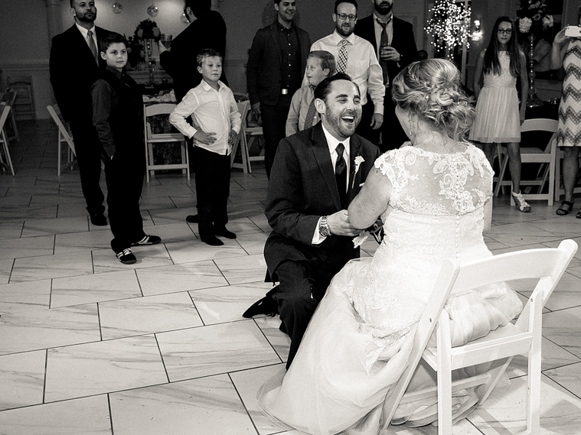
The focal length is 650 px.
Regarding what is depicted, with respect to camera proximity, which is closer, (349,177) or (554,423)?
(554,423)

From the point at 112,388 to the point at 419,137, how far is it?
1.63 m

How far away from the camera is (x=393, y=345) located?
212 cm

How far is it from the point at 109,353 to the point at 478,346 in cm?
181

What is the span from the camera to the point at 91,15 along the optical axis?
16.0 ft

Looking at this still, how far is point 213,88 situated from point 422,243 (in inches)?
106

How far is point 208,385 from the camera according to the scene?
2741mm

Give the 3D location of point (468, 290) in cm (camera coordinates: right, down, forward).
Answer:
(52, 21, 186)

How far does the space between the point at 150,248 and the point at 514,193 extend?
3.20 m

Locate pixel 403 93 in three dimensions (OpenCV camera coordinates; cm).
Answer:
(37, -41, 215)

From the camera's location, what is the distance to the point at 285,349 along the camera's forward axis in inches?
120

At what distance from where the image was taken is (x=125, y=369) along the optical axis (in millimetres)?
2898

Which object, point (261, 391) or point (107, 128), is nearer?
point (261, 391)

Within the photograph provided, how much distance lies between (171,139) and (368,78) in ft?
9.31

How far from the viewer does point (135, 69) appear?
12943mm

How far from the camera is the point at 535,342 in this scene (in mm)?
2080

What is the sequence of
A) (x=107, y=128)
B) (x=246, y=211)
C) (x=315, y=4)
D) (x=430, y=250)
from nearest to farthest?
(x=430, y=250), (x=107, y=128), (x=246, y=211), (x=315, y=4)

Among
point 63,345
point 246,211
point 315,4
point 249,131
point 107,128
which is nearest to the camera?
point 63,345

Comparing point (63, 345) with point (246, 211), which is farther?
point (246, 211)

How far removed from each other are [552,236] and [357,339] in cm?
320

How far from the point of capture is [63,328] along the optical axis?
3352mm

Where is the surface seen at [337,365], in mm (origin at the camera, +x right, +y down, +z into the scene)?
(158, 500, 2181)

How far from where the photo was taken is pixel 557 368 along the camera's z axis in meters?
2.82
